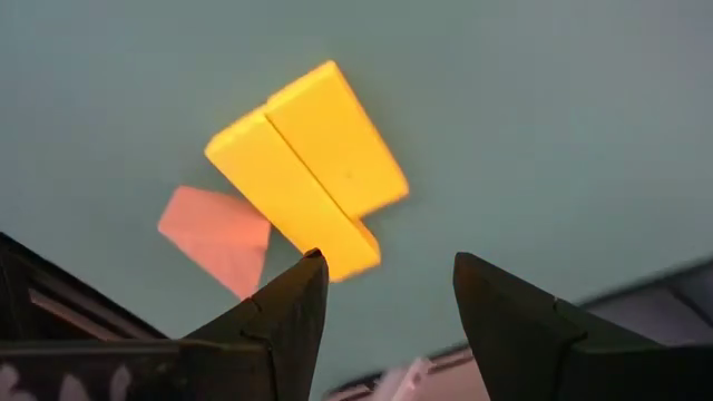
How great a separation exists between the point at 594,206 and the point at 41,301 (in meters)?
0.29

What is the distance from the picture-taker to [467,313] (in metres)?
0.09

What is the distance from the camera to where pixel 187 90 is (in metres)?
0.14

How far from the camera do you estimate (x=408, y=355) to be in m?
0.28

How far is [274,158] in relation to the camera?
0.462 feet

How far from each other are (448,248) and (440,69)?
0.10 meters

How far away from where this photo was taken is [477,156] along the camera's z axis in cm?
16.8

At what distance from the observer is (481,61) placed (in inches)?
5.50

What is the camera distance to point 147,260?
19.0 centimetres

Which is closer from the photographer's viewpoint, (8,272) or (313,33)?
(313,33)

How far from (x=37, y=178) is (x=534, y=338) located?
0.643ft

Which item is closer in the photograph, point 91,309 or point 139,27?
point 139,27

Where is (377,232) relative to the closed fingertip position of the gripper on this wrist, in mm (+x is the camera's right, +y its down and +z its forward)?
(-1, -4, 83)

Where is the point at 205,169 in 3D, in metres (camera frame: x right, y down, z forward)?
(-0.068, -0.015, 0.159)

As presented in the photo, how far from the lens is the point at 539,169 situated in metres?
0.18

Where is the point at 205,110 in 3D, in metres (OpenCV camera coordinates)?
(-0.061, -0.037, 0.142)

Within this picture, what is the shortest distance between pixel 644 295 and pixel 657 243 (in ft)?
0.19

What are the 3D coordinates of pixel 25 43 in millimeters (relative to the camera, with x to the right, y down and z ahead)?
(-114, -54, 122)

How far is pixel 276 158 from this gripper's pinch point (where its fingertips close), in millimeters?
64

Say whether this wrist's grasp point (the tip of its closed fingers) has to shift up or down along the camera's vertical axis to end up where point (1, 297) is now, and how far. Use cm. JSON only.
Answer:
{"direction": "down", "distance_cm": 2.1}

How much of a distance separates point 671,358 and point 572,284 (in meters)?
0.23

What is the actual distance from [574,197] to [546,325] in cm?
15.2

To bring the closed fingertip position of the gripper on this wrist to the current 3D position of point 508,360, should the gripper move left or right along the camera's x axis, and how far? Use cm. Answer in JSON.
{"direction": "right", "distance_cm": 2.1}

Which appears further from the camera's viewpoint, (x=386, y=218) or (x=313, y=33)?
(x=386, y=218)

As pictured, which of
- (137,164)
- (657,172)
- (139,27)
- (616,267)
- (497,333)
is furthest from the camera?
(616,267)

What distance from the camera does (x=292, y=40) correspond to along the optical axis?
0.13m

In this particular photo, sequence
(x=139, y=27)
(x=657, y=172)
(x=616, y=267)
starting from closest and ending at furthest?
(x=139, y=27) < (x=657, y=172) < (x=616, y=267)
